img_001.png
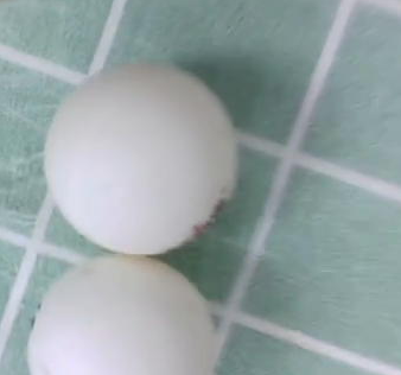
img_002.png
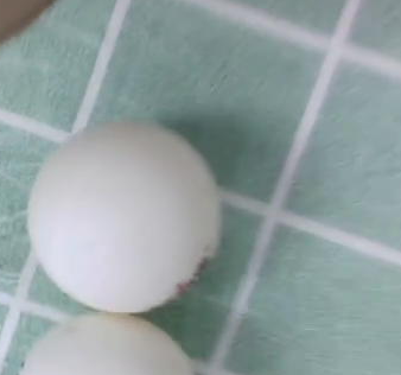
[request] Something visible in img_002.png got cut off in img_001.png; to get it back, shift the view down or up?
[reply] up
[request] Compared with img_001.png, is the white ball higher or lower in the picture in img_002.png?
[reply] lower
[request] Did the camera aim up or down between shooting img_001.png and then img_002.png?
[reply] up
